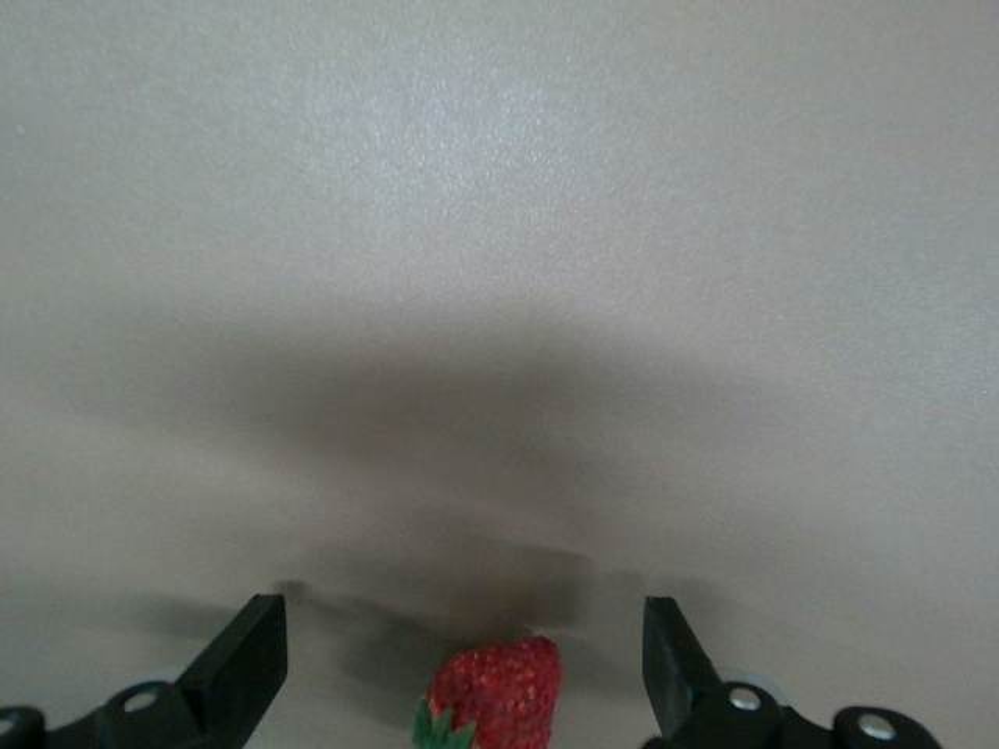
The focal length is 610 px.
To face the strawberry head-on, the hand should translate 8 mm right and 10 mm down.
